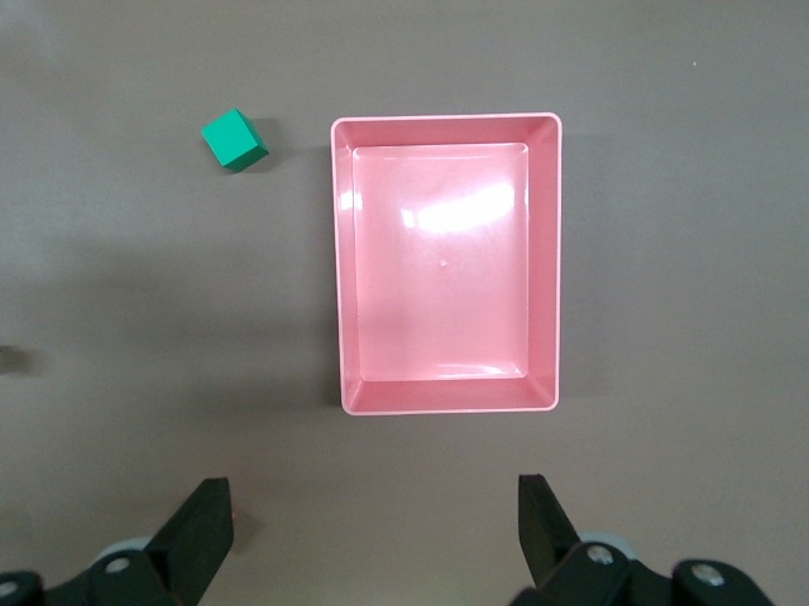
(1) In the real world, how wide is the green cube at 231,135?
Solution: 5.4 centimetres.
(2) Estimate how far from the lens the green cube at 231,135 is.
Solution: 55.5 centimetres.
